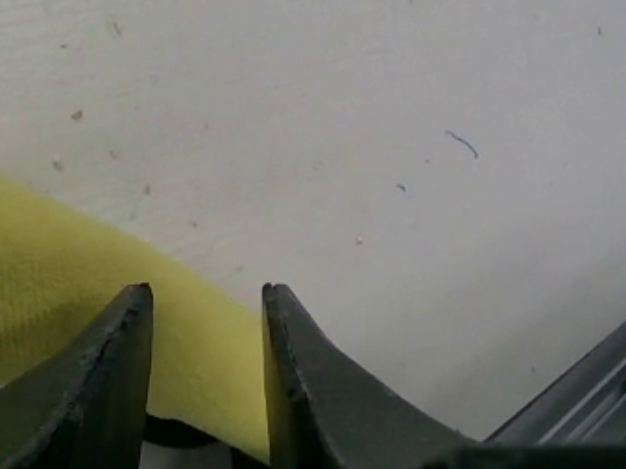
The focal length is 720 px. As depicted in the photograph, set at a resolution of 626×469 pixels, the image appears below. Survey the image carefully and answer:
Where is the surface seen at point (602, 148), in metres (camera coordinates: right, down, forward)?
(0.157, -0.047, 0.402)

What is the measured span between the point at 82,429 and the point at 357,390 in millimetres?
34

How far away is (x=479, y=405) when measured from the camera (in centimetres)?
34.0

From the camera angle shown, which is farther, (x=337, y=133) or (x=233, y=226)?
(x=337, y=133)

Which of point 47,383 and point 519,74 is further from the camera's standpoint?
point 519,74

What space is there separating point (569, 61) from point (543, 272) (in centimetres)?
10.9

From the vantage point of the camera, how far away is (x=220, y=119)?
0.235 m

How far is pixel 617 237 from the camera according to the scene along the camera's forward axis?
0.418m

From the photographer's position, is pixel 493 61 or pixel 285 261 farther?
pixel 493 61

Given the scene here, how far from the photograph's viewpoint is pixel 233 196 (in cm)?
24.1

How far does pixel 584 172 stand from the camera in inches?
15.40

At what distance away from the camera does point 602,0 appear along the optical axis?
0.397m

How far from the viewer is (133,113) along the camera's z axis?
0.700ft

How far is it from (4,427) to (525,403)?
0.323m

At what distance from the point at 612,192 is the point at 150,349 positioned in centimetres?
34.1

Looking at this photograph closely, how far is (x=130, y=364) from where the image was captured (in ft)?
0.369

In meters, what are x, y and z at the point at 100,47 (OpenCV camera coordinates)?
(-0.063, -0.055, 0.205)

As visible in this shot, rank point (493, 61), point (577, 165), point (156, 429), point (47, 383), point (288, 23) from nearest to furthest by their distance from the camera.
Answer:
point (47, 383) < point (156, 429) < point (288, 23) < point (493, 61) < point (577, 165)

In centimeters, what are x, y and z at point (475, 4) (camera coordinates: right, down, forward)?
(7.2, -10.3, 32.2)

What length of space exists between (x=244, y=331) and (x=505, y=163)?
19.6 centimetres

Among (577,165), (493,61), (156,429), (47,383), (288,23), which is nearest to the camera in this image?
(47,383)

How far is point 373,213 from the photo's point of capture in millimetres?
286

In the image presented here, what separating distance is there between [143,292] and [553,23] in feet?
0.978
